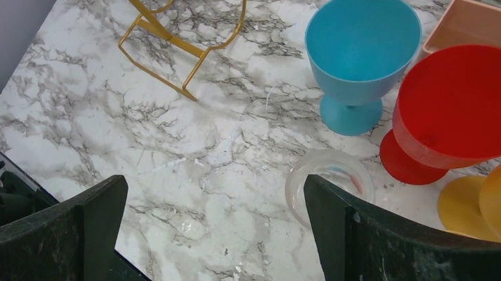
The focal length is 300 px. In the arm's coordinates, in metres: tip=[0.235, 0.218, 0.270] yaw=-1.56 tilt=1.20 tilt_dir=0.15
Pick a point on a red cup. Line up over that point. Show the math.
Red cup: pixel (470, 118)
Going straight down, the gripper lands at: (289, 215)
Gap right in the picture ≈ 0.165 m
Gap up in the picture ≈ 0.063 m
Picture right, in the arm's axes = (cos(yaw), sin(yaw)) = (cos(-1.56), sin(-1.56)) = (0.011, -1.000)
Picture up, in the arm's axes = (-sin(yaw), cos(yaw)) = (1.000, 0.011)
Move = gap right * picture right + gap up * picture up = 0.165 * (0.011, -1.000) + 0.063 * (1.000, 0.011) = (0.065, -0.164) m
Target = tip + move = (0.235, 0.218) + (0.065, -0.164) = (0.300, 0.054) m
Length of the move = sqrt(0.065^2 + (-0.164)^2) = 0.176 m
Already lined up (within 0.02 m)? 0.176 >= 0.02, so no
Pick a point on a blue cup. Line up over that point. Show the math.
Blue cup: pixel (363, 33)
Going straight down, the gripper lands at: (289, 215)
Gap right in the picture ≈ 0.096 m
Gap up in the picture ≈ 0.152 m
Picture right, in the arm's axes = (cos(yaw), sin(yaw)) = (cos(-1.56), sin(-1.56)) = (0.011, -1.000)
Picture up, in the arm's axes = (-sin(yaw), cos(yaw)) = (1.000, 0.011)
Move = gap right * picture right + gap up * picture up = 0.096 * (0.011, -1.000) + 0.152 * (1.000, 0.011) = (0.153, -0.094) m
Target = tip + move = (0.235, 0.218) + (0.153, -0.094) = (0.388, 0.124) m
Length of the move = sqrt(0.153^2 + (-0.094)^2) = 0.180 m
Already lined up (within 0.02 m)? 0.180 >= 0.02, so no
